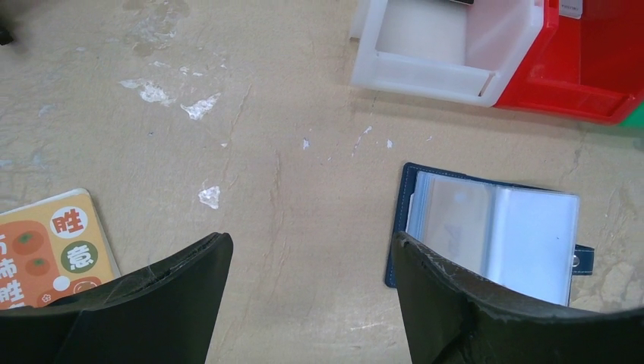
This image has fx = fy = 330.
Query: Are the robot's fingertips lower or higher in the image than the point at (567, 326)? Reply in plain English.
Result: The robot's fingertips are higher in the image.
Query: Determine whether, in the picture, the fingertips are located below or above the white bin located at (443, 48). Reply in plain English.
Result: In the picture, the fingertips are below the white bin located at (443, 48).
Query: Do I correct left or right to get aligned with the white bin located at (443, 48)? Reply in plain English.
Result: To center on the white bin located at (443, 48), the arm must translate right.
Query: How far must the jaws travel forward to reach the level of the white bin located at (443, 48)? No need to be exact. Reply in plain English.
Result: The forward offset of the white bin located at (443, 48) from the gripper's fingertips along the approach axis is 0.20 meters.
